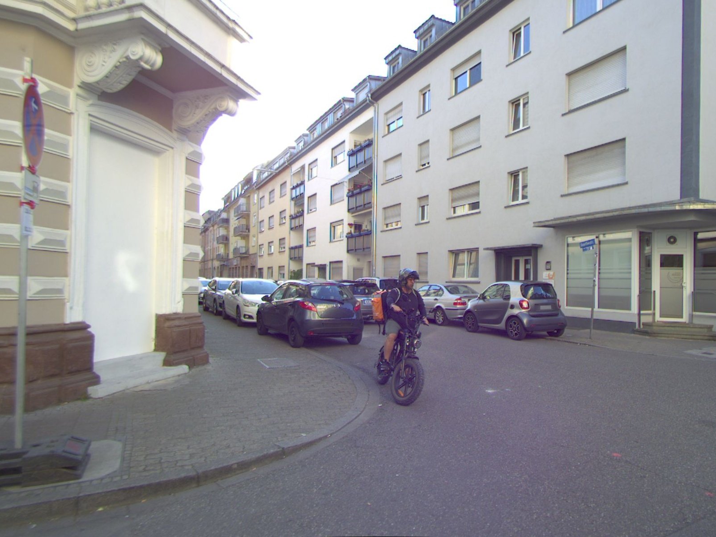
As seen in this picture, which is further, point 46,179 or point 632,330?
point 632,330

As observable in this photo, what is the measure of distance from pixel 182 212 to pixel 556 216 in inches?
443

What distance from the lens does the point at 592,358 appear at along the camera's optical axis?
26.1 feet

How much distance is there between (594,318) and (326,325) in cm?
898

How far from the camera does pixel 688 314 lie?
12.4m

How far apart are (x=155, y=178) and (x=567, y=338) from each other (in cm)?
977

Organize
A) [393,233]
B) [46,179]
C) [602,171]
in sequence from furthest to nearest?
1. [393,233]
2. [602,171]
3. [46,179]

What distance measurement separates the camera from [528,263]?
54.5ft

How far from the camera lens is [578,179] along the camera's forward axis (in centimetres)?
1434

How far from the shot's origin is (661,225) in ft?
41.9

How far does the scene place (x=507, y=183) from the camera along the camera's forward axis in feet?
56.8

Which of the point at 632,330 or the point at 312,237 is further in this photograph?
the point at 312,237

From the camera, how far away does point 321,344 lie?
31.8 ft

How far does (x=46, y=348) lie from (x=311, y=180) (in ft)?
109

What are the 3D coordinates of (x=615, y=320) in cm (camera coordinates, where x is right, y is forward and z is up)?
(778, 1290, -150)

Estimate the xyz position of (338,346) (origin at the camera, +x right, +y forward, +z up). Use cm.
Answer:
(-43, 962, -163)

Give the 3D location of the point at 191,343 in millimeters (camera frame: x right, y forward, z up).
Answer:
(-2714, 7357, -1182)

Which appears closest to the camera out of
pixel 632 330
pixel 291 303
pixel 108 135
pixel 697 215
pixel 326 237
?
pixel 108 135

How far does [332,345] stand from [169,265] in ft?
13.2

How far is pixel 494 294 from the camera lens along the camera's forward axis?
12.2m

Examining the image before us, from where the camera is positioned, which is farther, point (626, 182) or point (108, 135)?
point (626, 182)

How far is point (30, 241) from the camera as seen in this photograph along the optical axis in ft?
16.8

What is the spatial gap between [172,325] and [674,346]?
10798 millimetres
